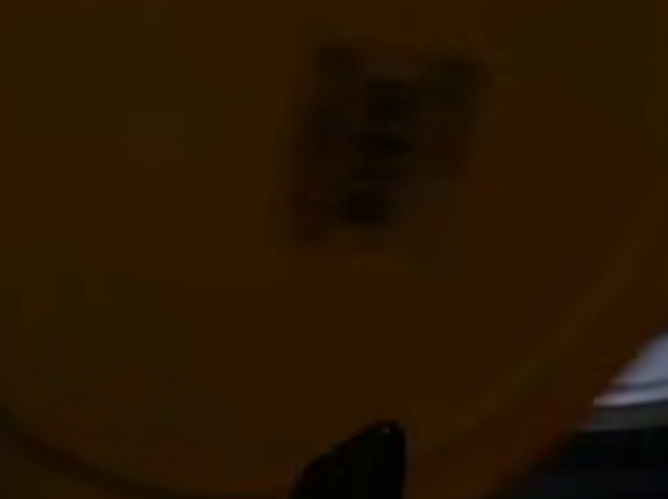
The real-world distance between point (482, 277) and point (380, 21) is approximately 50 millimetres.
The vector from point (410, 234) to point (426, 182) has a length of 9 millimetres.
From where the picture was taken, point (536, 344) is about 197 millimetres away.
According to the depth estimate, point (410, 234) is 173 millimetres from the camera.
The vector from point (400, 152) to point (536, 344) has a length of 53 millimetres.
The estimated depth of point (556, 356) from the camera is 201 millimetres.
